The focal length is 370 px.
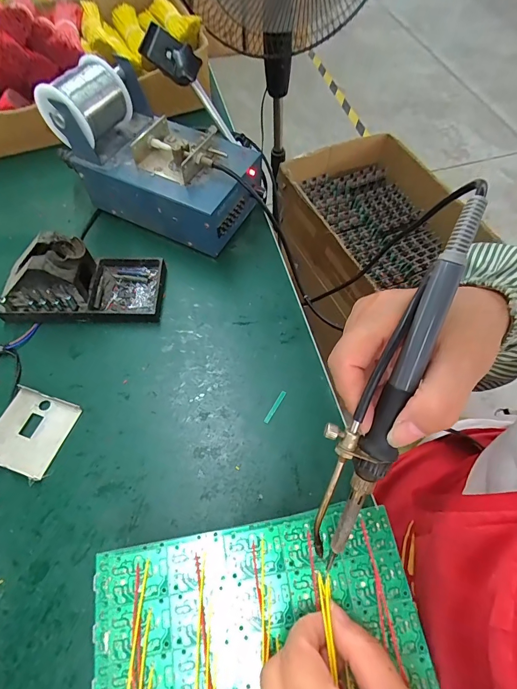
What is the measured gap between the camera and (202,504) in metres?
0.30

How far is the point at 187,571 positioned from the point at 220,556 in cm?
2.1

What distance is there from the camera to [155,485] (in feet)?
1.03

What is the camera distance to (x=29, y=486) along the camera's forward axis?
311 mm

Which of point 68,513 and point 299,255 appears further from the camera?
point 299,255

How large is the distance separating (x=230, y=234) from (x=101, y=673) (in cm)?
39.1

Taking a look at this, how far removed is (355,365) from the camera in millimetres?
188

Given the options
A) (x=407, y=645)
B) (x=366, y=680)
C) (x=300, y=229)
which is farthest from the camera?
(x=300, y=229)

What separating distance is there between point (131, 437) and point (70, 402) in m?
0.07

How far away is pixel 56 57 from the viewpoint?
0.52 m

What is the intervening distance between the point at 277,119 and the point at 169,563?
3.802 feet

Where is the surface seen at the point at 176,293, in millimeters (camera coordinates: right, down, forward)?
(-92, -57, 414)

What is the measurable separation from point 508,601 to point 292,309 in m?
0.29

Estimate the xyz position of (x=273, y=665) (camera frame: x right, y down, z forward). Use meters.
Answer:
(0.007, 0.154, 0.177)

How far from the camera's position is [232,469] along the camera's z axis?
1.049 feet

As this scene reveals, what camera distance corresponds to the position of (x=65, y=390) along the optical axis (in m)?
0.35

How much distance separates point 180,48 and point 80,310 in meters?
0.29

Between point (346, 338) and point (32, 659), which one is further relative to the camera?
point (32, 659)

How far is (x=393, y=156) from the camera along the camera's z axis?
88.3 centimetres

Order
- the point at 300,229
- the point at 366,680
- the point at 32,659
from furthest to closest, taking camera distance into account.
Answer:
the point at 300,229 > the point at 32,659 > the point at 366,680

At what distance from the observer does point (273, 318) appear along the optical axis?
1.296 feet

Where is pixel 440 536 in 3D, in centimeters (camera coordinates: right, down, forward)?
(11.6, 12.2, 23.4)

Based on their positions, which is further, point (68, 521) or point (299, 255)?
point (299, 255)
